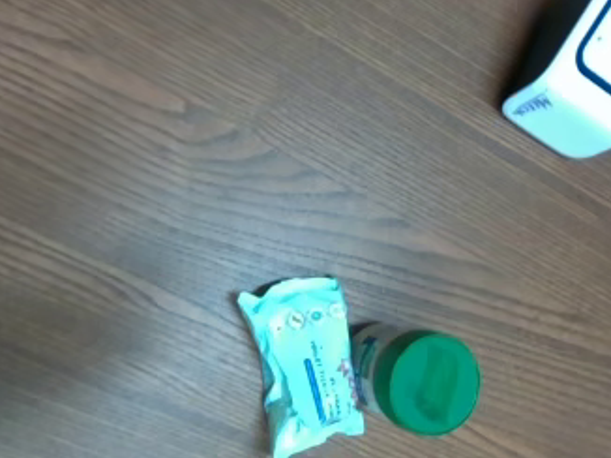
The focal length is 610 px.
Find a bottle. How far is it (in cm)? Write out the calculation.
Pixel: (413, 363)
Edge pixels: (354, 372), (479, 390)
Apparent span = √((479 − 354)² + (390 − 372)²) = 126 px
Physical span ≈ 8.2 cm
Depth = focal length × physical span / apparent span = 610 × 8.2 / 126 = 39.7 cm
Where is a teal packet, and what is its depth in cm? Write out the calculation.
Pixel: (297, 316)
Edge pixels: (287, 280), (322, 442)
Apparent span = √((322 − 287)² + (442 − 280)²) = 166 px
Physical span ≈ 11.6 cm
Depth = focal length × physical span / apparent span = 610 × 11.6 / 166 = 42.6 cm
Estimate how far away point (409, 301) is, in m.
0.470
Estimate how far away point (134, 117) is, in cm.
40.6
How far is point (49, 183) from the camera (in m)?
0.395
